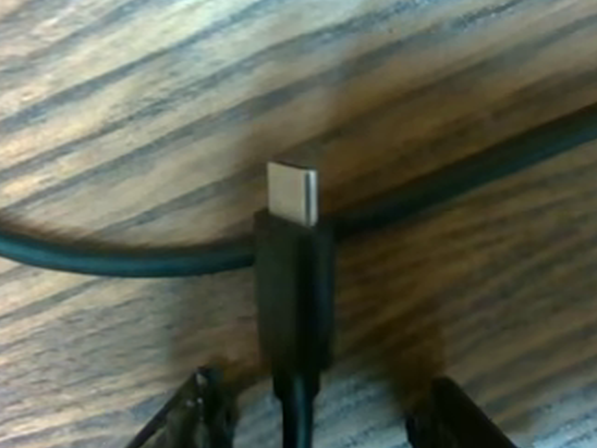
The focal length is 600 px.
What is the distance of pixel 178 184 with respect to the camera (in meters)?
0.095

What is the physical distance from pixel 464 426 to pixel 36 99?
3.10 inches

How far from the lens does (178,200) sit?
0.314ft

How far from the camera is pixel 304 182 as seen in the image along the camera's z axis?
82 mm

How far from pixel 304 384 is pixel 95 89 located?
0.055 meters

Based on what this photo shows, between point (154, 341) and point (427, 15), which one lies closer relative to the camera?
point (427, 15)

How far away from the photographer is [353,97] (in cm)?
8.7

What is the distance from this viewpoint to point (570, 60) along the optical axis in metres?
0.080

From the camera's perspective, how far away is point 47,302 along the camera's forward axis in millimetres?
105

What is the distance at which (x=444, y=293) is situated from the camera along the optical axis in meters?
0.093

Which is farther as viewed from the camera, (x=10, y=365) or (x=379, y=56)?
(x=10, y=365)

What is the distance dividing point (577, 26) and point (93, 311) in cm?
8.7

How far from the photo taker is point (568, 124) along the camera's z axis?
0.082 metres

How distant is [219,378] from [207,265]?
20 millimetres

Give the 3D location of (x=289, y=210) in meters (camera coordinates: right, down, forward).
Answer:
(-0.001, -0.002, 0.085)

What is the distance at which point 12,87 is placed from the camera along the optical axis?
0.095 meters

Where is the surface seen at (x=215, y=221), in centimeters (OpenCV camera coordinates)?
(-1.3, -0.1, 9.6)

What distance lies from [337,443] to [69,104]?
70 millimetres

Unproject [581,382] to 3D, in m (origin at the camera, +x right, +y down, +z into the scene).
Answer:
(0.045, 0.025, 0.093)
